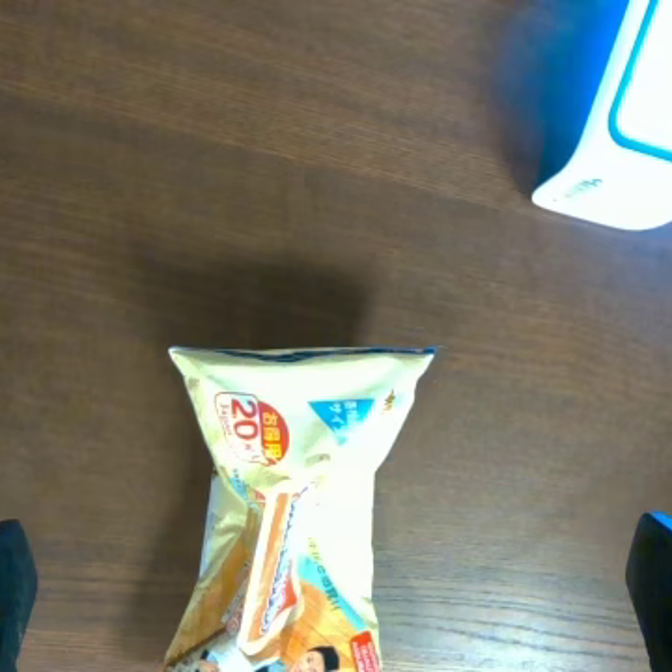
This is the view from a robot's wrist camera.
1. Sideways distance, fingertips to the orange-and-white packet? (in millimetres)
My estimate is 12 millimeters to the left.
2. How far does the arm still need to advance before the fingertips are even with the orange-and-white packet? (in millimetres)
That'd be 131 millimeters.
